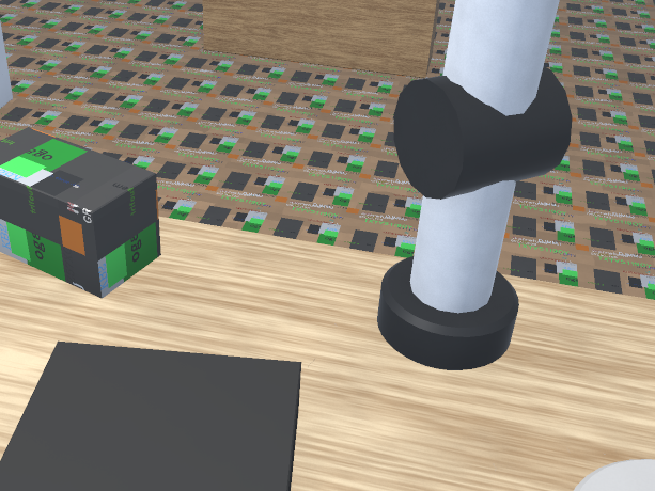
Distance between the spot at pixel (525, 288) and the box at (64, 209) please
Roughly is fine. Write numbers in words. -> Thirty-three centimetres.
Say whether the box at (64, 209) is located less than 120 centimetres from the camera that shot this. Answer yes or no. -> Yes.
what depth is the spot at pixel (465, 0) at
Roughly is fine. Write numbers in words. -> Forty-two centimetres.
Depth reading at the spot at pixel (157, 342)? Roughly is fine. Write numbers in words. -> Fifty-three centimetres.
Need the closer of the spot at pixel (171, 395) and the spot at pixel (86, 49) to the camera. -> The spot at pixel (171, 395).
